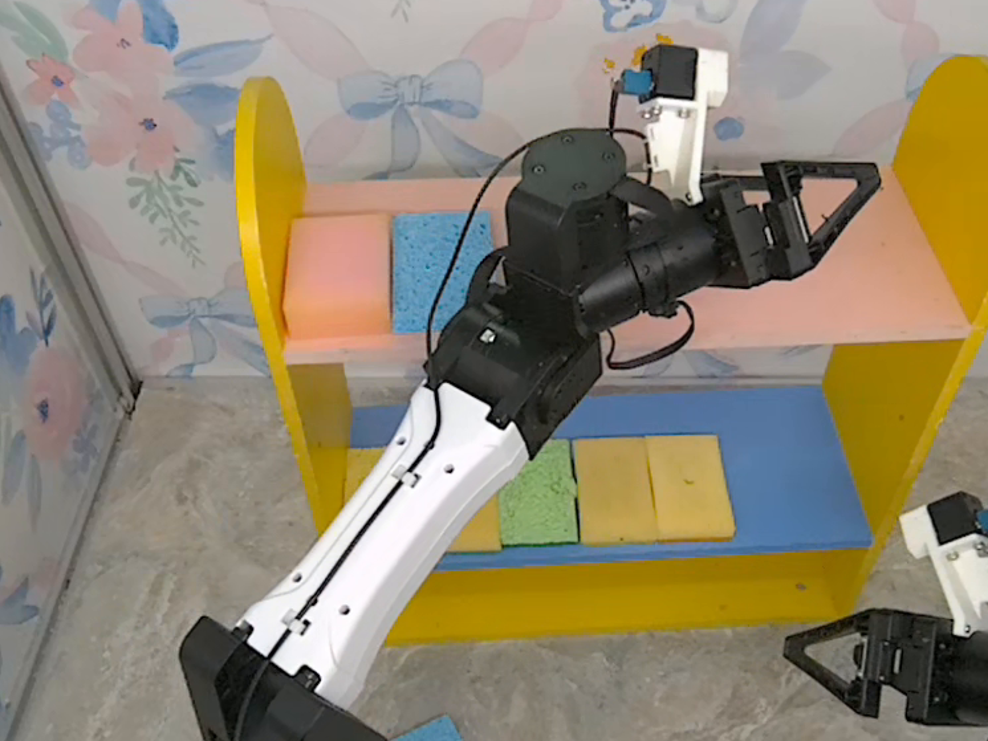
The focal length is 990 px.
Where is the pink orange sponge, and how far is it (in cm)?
(342, 264), 70.5 cm
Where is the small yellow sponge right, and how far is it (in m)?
(690, 492), 0.922 m
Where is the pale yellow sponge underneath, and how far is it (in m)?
(617, 499), 0.917 m
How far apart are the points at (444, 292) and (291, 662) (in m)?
0.241
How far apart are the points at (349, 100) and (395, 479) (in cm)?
59.5
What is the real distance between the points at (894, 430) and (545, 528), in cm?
30.9
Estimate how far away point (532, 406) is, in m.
0.551
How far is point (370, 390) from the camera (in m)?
1.225
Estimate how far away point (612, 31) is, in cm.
93.3
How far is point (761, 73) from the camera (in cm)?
96.1
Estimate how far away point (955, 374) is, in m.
0.744
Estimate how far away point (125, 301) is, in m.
1.168
